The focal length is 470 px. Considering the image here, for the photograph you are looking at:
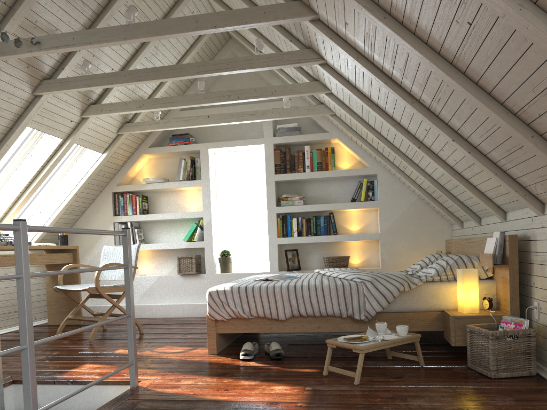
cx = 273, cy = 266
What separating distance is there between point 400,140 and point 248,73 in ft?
7.93

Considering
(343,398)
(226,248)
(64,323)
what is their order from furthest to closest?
(226,248), (64,323), (343,398)

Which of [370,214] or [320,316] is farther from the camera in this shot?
[370,214]

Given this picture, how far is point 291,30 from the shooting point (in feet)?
9.88

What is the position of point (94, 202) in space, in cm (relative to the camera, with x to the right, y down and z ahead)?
(-198, -70, 521)

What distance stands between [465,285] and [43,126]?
333 cm

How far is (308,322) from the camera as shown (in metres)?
3.02

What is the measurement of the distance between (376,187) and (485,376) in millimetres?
2691

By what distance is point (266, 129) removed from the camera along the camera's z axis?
15.9ft

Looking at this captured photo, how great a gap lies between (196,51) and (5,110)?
1915 millimetres

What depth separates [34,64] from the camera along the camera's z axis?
3210 mm

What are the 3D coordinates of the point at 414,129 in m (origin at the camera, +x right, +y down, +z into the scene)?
(0.86, -0.83, 2.86)

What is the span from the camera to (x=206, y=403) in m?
2.12

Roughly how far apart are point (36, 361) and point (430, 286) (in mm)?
2612

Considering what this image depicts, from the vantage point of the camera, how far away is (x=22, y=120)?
136 inches

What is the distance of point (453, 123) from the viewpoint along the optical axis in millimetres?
2293

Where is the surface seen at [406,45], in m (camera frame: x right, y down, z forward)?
(0.52, -0.87, 1.84)

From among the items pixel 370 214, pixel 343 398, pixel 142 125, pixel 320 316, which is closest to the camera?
pixel 343 398

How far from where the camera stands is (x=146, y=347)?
345 centimetres

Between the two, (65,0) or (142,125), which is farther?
(142,125)

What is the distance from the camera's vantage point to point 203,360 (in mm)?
2968

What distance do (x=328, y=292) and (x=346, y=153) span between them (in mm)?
2427

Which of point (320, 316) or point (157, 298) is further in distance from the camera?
point (157, 298)
